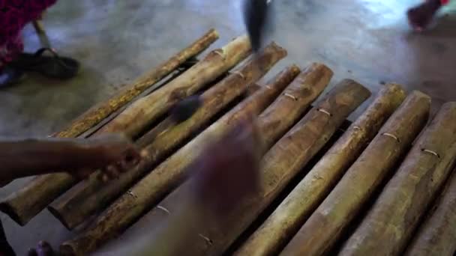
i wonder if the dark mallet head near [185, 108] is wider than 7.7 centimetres No.
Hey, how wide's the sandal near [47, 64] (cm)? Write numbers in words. Nine centimetres.
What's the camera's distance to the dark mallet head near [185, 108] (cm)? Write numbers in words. One hundred sixty-four centimetres.
